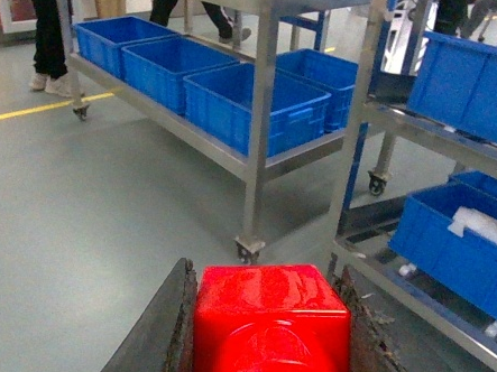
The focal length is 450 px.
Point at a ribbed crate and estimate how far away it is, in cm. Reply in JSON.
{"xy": [310, 63], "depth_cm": 195.2}
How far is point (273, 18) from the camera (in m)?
1.13
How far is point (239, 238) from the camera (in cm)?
154.4
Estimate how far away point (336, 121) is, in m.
1.60
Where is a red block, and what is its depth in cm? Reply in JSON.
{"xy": [270, 323], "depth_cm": 8.7}
